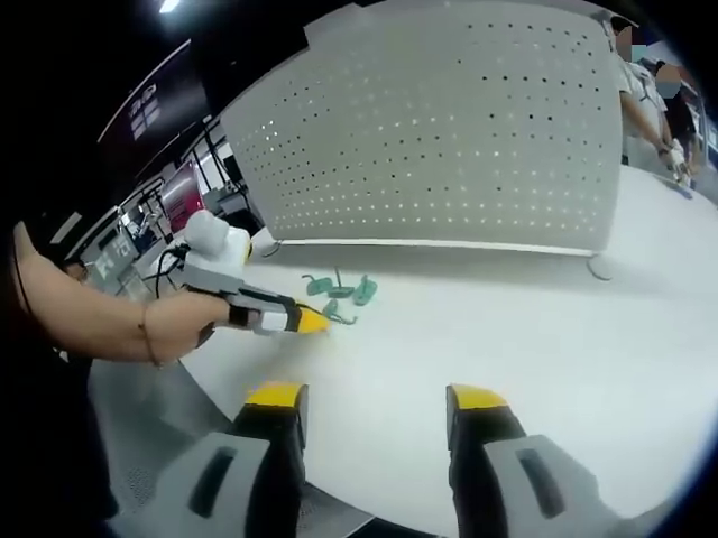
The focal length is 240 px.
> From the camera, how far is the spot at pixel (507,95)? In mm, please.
190
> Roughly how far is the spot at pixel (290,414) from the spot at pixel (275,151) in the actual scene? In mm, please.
458
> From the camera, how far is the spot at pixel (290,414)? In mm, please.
76
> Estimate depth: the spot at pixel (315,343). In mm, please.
294
